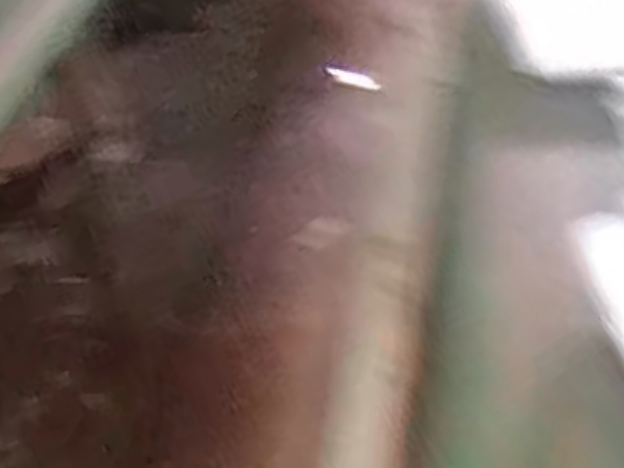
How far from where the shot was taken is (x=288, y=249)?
2.206 m

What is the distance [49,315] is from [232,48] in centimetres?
114.8

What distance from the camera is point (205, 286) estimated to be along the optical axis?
2100mm

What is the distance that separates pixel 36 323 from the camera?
202.9 centimetres

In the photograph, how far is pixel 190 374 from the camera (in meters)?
1.912

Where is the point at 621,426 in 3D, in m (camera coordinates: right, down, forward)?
(0.222, 0.138, 0.762)

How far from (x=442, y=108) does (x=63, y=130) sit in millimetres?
1300

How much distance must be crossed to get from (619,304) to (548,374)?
7.7cm

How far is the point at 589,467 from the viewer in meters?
0.751

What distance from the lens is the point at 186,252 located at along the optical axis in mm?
2188

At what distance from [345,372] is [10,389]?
1231 mm

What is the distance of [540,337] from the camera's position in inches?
33.17

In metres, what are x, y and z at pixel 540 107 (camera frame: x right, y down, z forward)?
(0.259, -0.146, 1.175)

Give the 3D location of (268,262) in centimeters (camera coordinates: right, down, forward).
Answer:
(-9.8, 6.1, 218.1)

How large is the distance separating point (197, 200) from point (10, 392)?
0.617 metres

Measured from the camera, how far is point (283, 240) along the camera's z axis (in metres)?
2.235

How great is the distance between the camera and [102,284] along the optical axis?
213.0 cm
